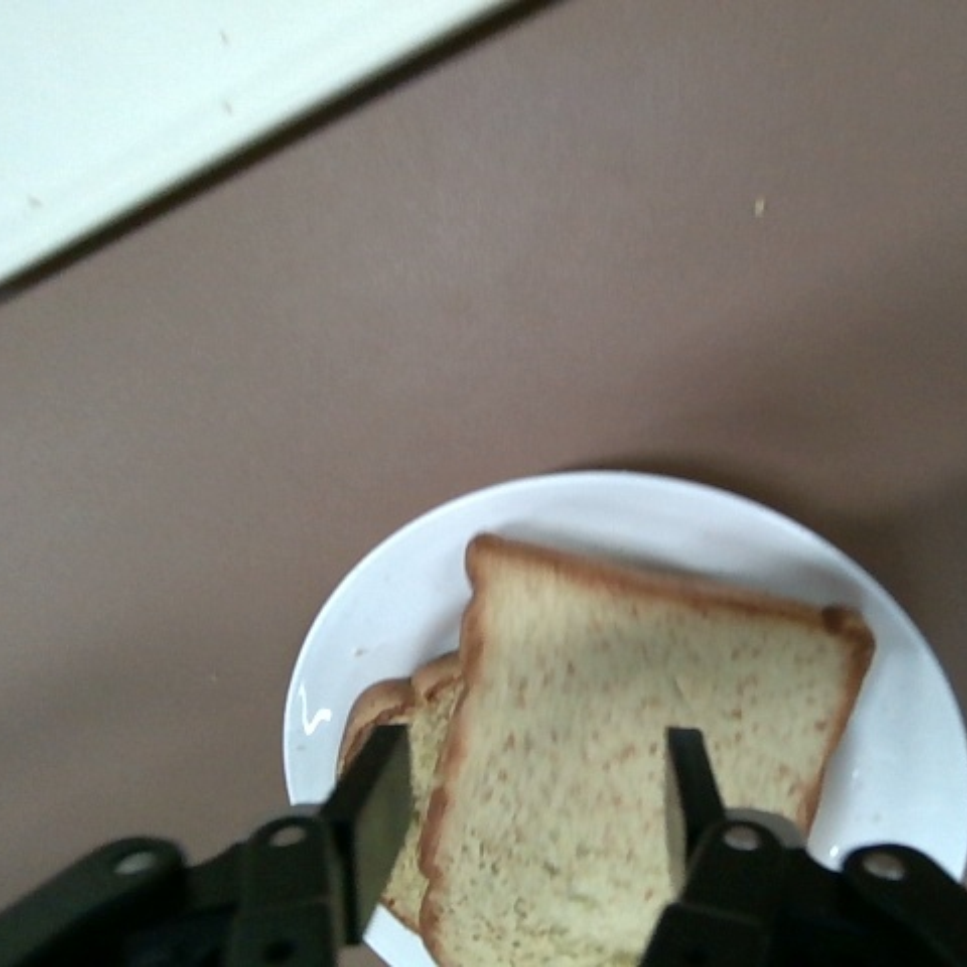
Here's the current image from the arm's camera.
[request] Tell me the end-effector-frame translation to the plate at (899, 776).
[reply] right 0.107 m, down 0.039 m and forward 0.072 m
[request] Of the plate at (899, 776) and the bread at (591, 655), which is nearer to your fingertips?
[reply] the bread
